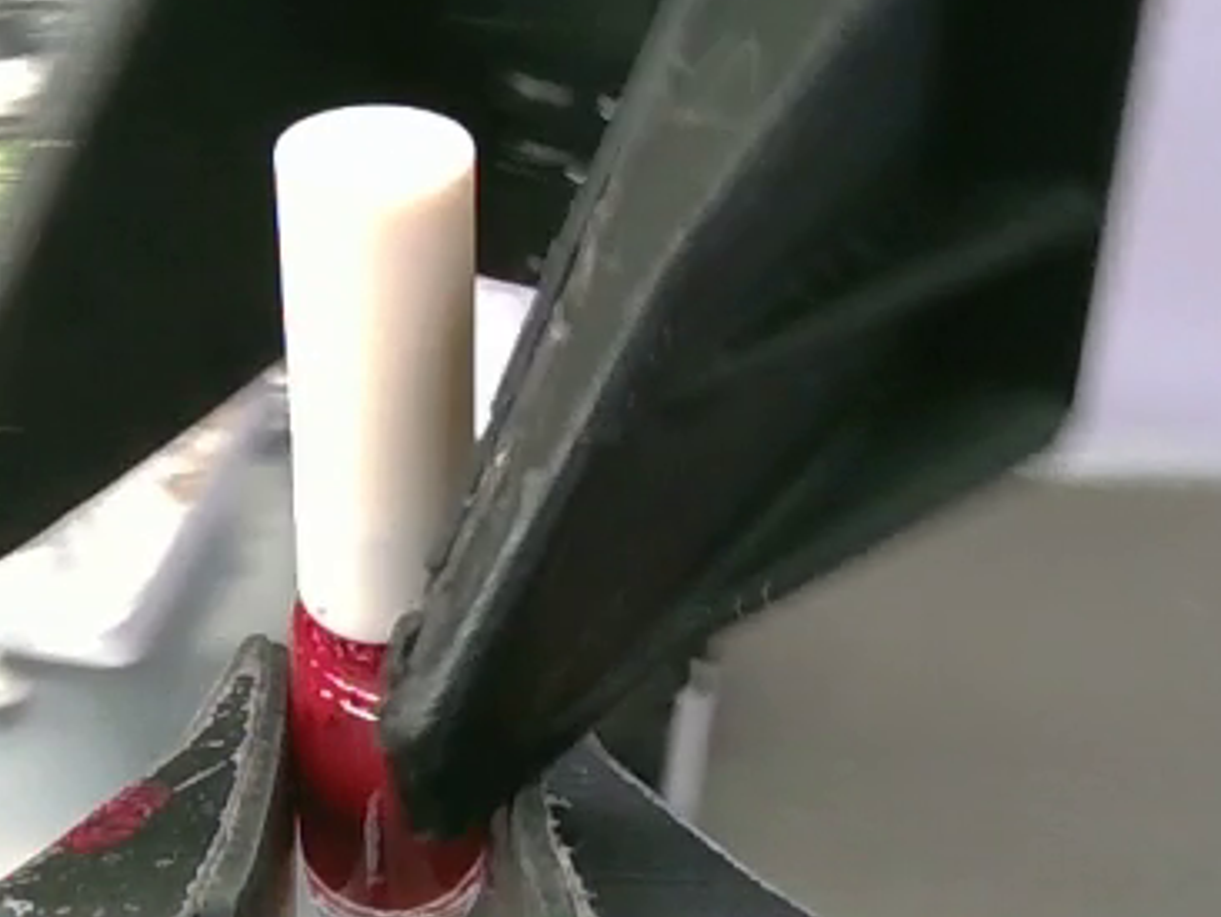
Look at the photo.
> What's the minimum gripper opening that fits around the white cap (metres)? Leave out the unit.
0.014
